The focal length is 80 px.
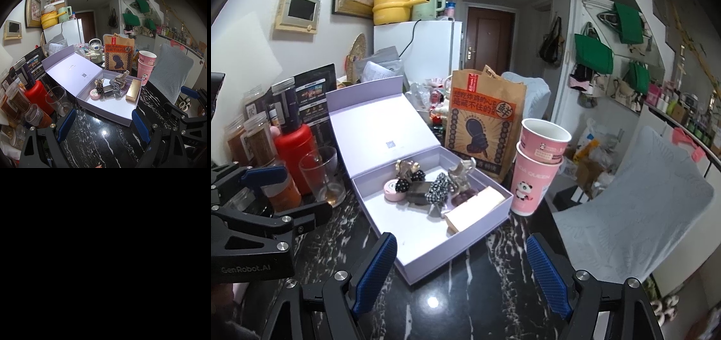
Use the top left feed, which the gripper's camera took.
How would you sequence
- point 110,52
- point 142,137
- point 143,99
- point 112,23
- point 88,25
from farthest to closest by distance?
1. point 88,25
2. point 112,23
3. point 110,52
4. point 143,99
5. point 142,137

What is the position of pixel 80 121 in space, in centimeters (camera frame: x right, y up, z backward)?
(-8.8, -13.3, -28.5)

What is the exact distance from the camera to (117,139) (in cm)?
22.6

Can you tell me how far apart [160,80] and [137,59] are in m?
1.327

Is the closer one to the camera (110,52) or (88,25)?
(110,52)

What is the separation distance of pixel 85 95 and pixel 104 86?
12.1cm

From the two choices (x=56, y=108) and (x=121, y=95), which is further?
(x=121, y=95)

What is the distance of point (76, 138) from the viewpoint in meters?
0.234

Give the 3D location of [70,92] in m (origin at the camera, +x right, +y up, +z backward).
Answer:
(-0.132, -0.019, -0.302)

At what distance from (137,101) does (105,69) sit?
256 millimetres

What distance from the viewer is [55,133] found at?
59mm

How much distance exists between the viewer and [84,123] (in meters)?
0.277

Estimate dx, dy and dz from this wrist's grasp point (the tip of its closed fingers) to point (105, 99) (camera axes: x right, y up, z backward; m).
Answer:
(0.011, -0.018, -0.223)

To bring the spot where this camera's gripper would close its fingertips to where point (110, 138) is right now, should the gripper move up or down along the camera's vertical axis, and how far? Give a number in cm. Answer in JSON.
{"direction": "down", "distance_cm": 14.0}

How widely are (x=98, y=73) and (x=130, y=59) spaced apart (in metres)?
0.184

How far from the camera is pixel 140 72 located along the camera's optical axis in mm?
353

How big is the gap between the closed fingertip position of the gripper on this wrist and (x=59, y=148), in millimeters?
97

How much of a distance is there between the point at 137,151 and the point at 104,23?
131.46 inches

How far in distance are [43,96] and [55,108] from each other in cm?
7.9

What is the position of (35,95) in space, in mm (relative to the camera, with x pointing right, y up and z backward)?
(-254, -30, -214)

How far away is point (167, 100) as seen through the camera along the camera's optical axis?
1.032ft

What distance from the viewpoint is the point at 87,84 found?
34.8cm

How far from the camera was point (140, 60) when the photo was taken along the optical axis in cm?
32.5

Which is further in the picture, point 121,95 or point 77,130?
point 121,95

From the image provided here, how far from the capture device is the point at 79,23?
0.738m

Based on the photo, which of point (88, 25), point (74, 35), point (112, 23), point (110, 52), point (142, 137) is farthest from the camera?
point (88, 25)

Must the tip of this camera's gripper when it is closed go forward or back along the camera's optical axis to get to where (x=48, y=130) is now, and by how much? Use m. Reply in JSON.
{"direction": "back", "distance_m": 0.073}
